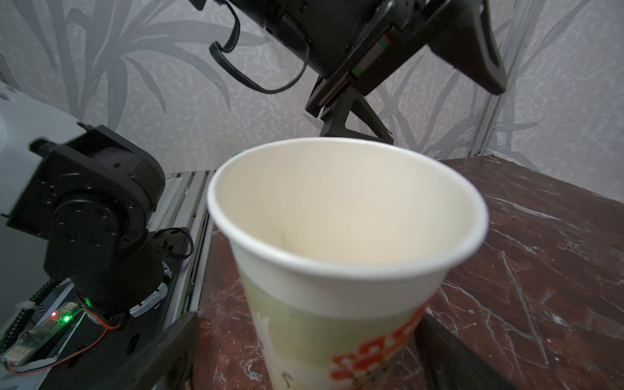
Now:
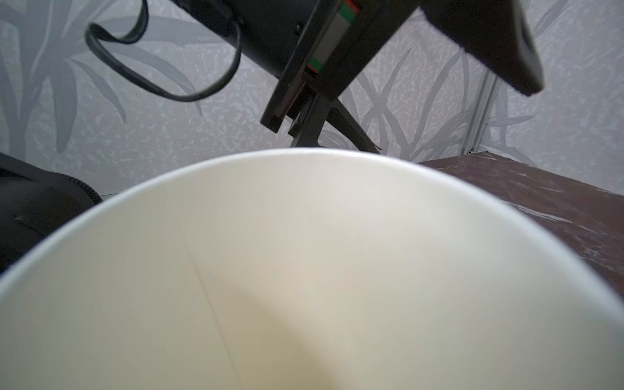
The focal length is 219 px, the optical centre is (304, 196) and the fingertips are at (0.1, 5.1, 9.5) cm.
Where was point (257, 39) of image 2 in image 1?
[316, 52]
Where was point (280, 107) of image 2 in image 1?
[323, 99]
